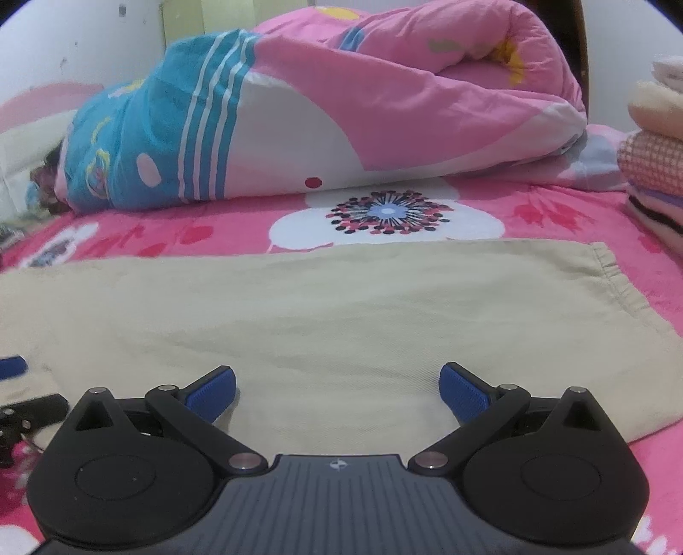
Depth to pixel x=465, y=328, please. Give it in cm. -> 17 cm
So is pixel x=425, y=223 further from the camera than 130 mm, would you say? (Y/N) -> Y
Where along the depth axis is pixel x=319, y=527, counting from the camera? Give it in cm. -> 4 cm
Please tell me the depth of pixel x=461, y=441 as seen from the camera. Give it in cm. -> 6 cm
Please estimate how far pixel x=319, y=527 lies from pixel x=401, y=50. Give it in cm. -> 57 cm
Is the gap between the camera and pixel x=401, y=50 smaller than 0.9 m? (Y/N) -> Y
